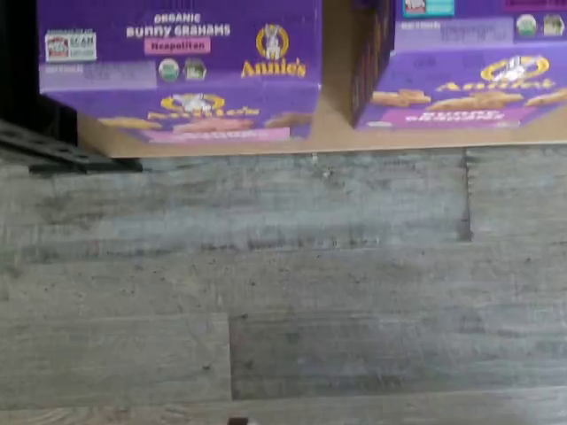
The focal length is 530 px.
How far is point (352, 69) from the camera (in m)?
0.46
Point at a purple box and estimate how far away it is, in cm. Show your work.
Location: (170, 71)
Edge pixels: (40, 71), (321, 71)
Size in pixels = 321 - 40 = 281 px
Actual size ≈ 13.4 cm
Depth = focal length × actual size / size in pixels = 530 × 13.4 / 281 = 25.3 cm
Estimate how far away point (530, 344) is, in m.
0.52
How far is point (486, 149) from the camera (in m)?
0.52
